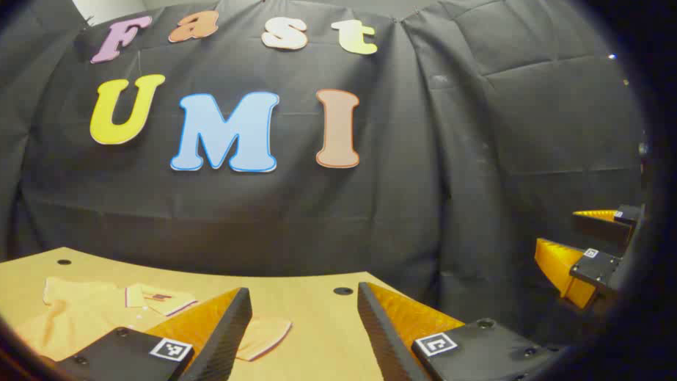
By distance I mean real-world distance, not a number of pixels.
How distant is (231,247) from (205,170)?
0.958 feet

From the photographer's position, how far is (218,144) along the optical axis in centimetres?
68.3

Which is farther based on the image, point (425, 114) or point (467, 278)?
point (425, 114)

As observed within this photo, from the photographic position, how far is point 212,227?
0.651 metres

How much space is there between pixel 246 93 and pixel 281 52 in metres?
0.255

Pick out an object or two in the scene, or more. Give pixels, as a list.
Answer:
- pale orange polo shirt (81, 316)
- wooden table (315, 368)

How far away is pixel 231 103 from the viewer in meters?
0.711

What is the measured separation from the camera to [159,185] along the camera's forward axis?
0.610 meters

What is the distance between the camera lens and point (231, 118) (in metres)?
0.698

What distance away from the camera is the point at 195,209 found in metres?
0.640

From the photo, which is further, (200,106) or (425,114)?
(425,114)

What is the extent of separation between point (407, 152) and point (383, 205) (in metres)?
0.215

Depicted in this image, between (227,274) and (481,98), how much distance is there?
3.712 ft

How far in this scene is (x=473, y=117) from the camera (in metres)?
0.730

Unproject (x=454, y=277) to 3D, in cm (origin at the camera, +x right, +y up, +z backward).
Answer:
(41.2, -33.6, -69.2)

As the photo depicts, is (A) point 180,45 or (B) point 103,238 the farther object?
(A) point 180,45

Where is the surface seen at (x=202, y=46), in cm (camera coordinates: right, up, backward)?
(-55.0, 70.6, -69.7)

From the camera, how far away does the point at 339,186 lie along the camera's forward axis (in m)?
0.737
